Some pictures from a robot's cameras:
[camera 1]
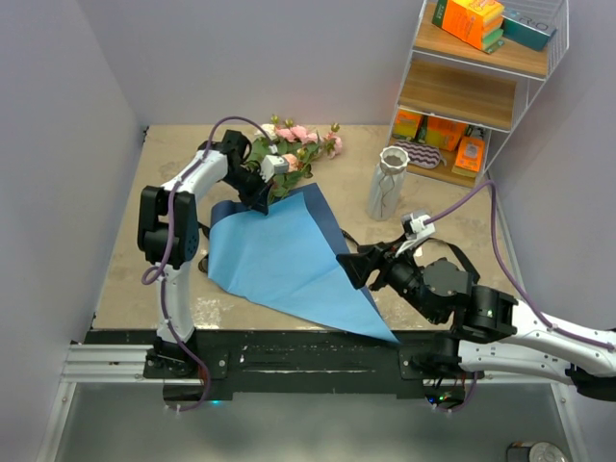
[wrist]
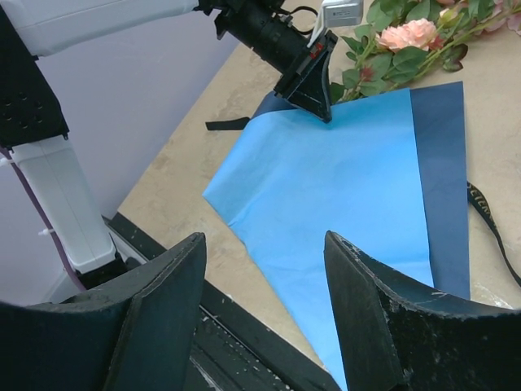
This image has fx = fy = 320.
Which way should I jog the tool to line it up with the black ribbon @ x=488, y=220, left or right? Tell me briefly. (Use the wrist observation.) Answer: Right.
